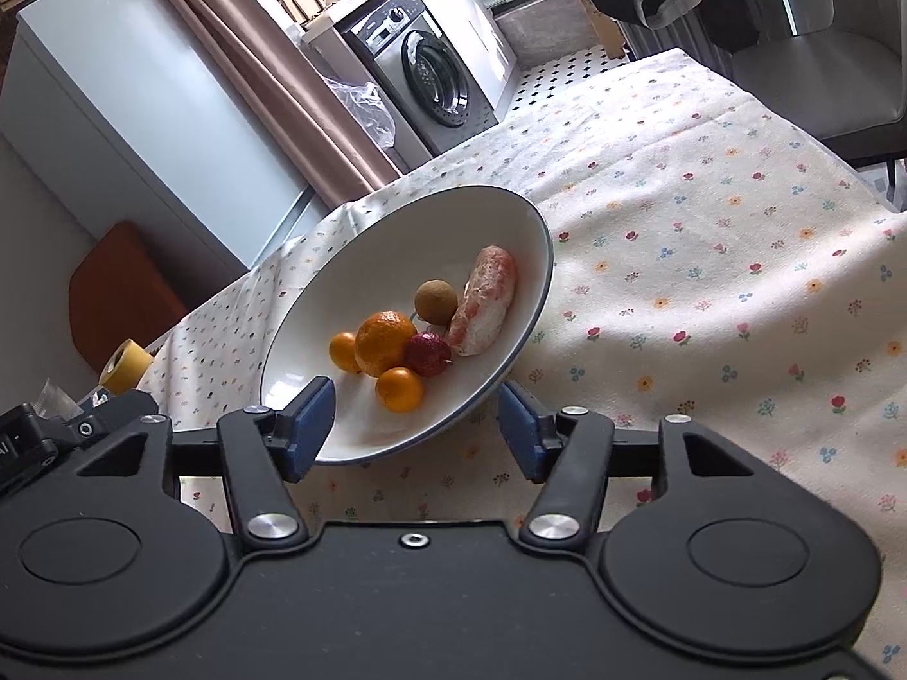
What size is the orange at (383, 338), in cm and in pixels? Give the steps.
Actual size ≈ 3.9 cm
Edge pixels: (368, 374), (396, 311)
Size in the image = √((396 − 368)² + (374 − 311)²) = 69 px
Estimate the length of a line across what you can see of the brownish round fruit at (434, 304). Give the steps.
Actual size ≈ 2.6 cm
Edge pixels: (427, 322), (444, 281)
Size in the image = √((444 − 427)² + (322 − 281)²) = 44 px
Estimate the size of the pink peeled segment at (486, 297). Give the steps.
Actual size ≈ 6.4 cm
Edge pixels: (464, 355), (505, 250)
Size in the image = √((505 − 464)² + (355 − 250)²) = 113 px
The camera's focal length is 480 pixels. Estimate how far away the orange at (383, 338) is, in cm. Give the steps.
Depth = focal length × actual size / size in the image = 480 × 3.9 / 69 = 27.1 cm
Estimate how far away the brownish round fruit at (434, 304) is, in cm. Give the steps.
Depth = focal length × actual size / size in the image = 480 × 2.6 / 44 = 28.4 cm
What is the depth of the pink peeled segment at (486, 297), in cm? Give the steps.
Depth = focal length × actual size / size in the image = 480 × 6.4 / 113 = 27.2 cm
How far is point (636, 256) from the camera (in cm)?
24.2
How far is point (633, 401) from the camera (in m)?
0.189
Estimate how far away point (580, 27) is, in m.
2.231
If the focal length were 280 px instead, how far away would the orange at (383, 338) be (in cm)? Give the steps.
Depth = focal length × actual size / size in the image = 280 × 3.9 / 69 = 15.8 cm
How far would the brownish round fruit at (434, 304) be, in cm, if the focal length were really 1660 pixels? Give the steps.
Depth = focal length × actual size / size in the image = 1660 × 2.6 / 44 = 98.1 cm
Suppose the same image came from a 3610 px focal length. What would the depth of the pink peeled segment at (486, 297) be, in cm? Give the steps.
Depth = focal length × actual size / size in the image = 3610 × 6.4 / 113 = 204.5 cm
